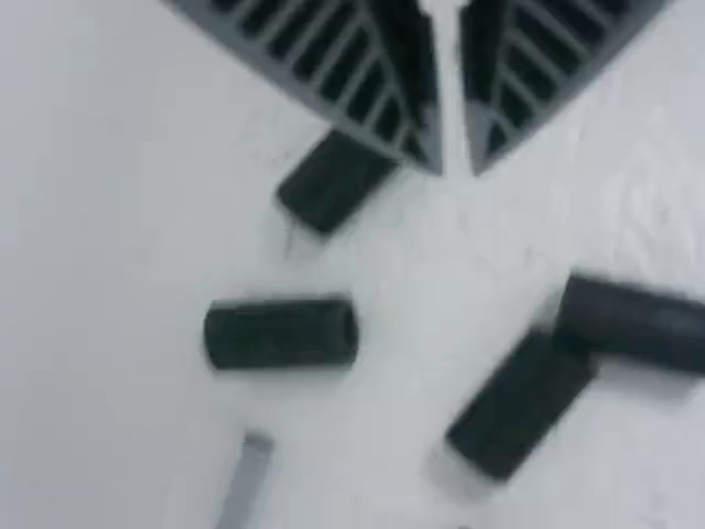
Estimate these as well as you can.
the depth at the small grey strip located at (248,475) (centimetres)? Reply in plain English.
23.7 cm, roughly.
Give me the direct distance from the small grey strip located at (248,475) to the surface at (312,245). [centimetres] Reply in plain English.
Estimated: 11.3 cm.
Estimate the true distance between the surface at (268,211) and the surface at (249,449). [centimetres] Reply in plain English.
11.4 cm
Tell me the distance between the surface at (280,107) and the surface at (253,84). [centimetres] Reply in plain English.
I'd say 1.8 cm.
